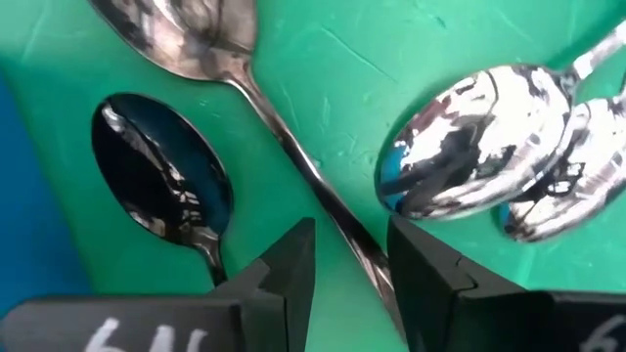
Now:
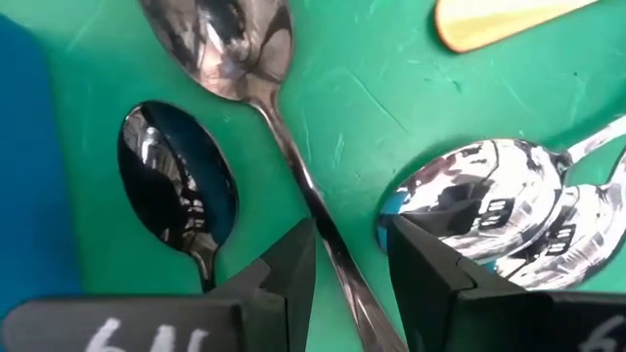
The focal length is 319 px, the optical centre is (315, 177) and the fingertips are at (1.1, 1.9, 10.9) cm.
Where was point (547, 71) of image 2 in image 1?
out of view
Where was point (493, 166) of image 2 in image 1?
[493, 100]
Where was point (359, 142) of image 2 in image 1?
[346, 101]
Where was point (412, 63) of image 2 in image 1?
[388, 4]
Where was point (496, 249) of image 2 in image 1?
[507, 187]
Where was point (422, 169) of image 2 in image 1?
[416, 117]
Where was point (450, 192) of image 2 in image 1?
[452, 137]
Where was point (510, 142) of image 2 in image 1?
[507, 69]
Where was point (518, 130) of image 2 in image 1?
[515, 57]
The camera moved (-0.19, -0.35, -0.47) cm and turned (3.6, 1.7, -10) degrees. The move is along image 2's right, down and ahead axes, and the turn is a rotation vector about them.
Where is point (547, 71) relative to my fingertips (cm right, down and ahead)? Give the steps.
Match in image 1: out of view, so can't triangulate
Estimated depth ≈ 11.5 cm
Right of the camera ≈ 8.5 cm
Down from the camera ≈ -3.9 cm
Offset = (right, down, depth) − fingertips = (8.5, -3.9, 11.5) − (1.1, 1.9, 10.9) = (7.4, -5.8, 0.6) cm
Would closing now pinch that exact spot? no
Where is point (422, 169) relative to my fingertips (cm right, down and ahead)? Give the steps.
Match in image 1: (416, 117)
Lens distortion: small, but the parallax is too slight for a reliable depth
Estimated depth ≈ 10.8 cm
Right of the camera = (x − centre x) × depth / focal length = (422 − 315) × 10.8 / 319 = 3.6 cm
Down from the camera = (y − centre y) × depth / focal length = (169 − 177) × 10.8 / 319 = -0.3 cm
Offset = (right, down, depth) − fingertips = (3.6, -0.3, 10.8) − (1.1, 1.9, 10.9) = (2.5, -2.2, -0.1) cm
Would closing now pinch that exact spot? no
